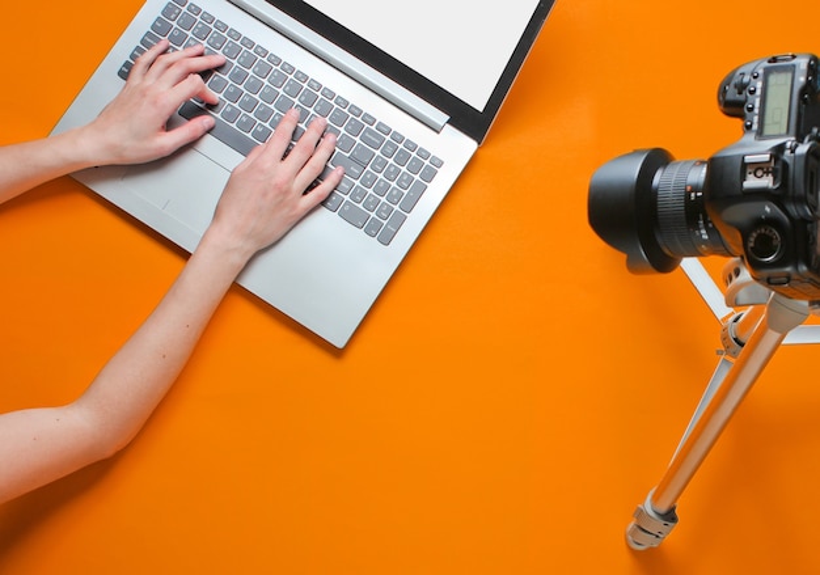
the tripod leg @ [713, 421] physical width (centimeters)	2.4
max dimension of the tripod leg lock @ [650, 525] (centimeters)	5.1
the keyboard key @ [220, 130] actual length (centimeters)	7.7
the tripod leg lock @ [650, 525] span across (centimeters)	3.4
